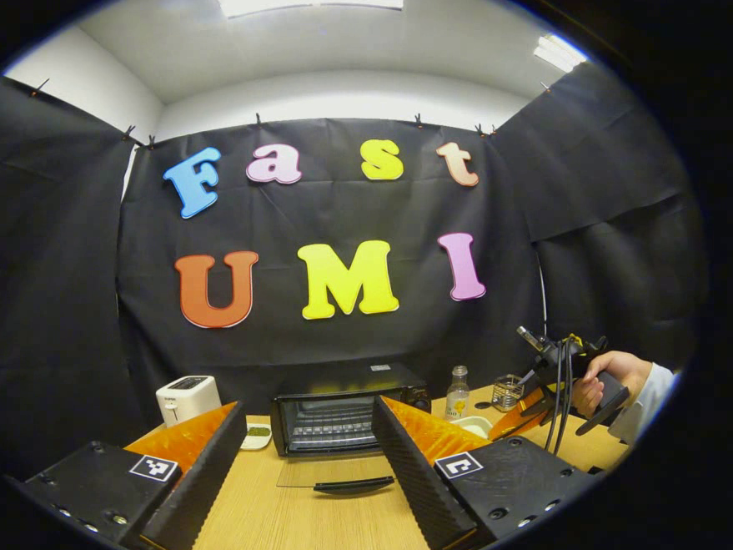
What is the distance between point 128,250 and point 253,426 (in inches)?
33.48

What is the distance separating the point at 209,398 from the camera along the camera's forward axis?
590 millimetres

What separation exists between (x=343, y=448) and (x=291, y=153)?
1169 millimetres

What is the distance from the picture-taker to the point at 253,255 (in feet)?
2.86

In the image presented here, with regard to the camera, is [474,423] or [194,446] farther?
[474,423]

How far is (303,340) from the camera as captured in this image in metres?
0.86

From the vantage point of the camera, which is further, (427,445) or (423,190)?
(423,190)

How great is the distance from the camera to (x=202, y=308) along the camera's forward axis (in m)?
0.78

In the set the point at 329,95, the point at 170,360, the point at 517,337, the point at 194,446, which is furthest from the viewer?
the point at 329,95

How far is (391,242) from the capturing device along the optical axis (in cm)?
99.0

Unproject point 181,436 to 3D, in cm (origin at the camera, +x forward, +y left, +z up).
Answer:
(7.4, 7.5, -8.0)

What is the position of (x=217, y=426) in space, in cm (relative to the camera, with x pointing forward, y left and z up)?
(9.0, 6.5, -8.1)

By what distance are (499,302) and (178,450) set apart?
3.567ft

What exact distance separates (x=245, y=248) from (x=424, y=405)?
805 mm

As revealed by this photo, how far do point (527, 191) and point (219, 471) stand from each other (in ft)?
4.50

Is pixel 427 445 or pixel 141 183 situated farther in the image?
pixel 141 183

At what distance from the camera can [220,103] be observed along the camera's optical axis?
1.13 meters

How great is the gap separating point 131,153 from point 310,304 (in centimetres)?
112.9

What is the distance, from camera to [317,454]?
0.45m

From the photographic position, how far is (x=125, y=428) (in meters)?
0.48

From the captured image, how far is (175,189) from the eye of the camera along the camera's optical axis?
0.84 m

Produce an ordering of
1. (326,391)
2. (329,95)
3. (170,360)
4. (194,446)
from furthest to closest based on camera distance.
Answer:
(329,95)
(170,360)
(326,391)
(194,446)

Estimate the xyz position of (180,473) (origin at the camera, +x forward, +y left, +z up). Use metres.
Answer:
(0.048, 0.057, -0.076)
